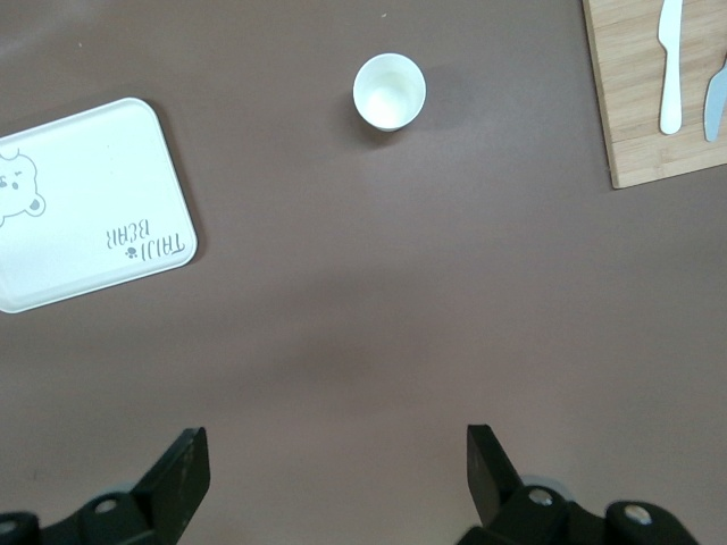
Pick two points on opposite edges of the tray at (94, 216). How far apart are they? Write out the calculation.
Real size ≈ 22.3 cm
Opposite edges: (55, 122), (102, 287)
Size in the image = sqrt((102 - 55)^2 + (287 - 122)^2) = 172 px
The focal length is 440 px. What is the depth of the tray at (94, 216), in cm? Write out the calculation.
Depth = focal length * real size / size in the image = 440 * 22.3 / 172 = 57.0 cm
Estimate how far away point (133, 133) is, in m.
0.56
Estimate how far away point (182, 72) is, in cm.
54.9
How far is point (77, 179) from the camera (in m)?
0.57
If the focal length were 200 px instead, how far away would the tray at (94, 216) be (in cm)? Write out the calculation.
Depth = focal length * real size / size in the image = 200 * 22.3 / 172 = 25.9 cm
